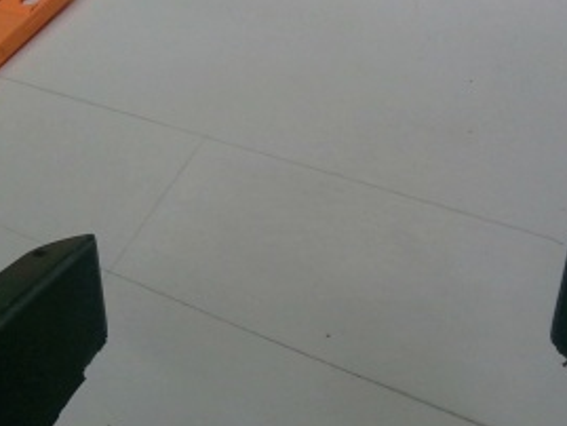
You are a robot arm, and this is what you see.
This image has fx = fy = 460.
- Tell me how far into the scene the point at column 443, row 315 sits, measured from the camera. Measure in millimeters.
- I'd say 193mm.
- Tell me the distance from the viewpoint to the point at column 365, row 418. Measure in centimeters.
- Depth: 17.1cm.
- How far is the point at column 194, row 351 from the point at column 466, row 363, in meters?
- Around 0.111m.
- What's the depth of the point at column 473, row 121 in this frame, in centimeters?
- The point at column 473, row 121 sits about 25.5cm away.
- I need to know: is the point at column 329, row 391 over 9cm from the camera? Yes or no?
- yes
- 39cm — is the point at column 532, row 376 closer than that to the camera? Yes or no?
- yes
